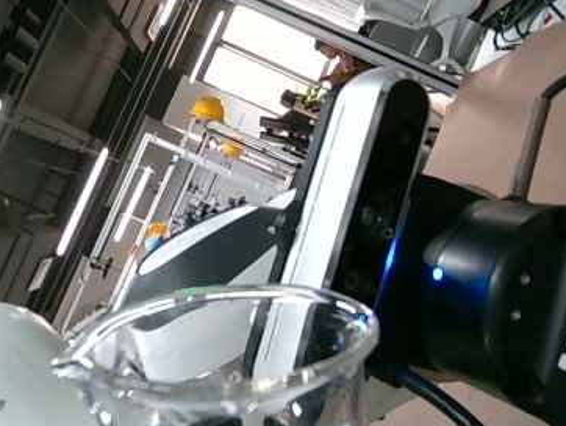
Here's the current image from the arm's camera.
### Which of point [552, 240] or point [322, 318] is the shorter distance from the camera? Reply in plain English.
Closer: point [322, 318]

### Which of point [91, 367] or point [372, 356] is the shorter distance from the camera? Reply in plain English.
Closer: point [91, 367]

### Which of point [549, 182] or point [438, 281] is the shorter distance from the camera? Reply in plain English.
Closer: point [438, 281]

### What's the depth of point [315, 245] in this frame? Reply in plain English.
The camera is 19.0 centimetres from point [315, 245].

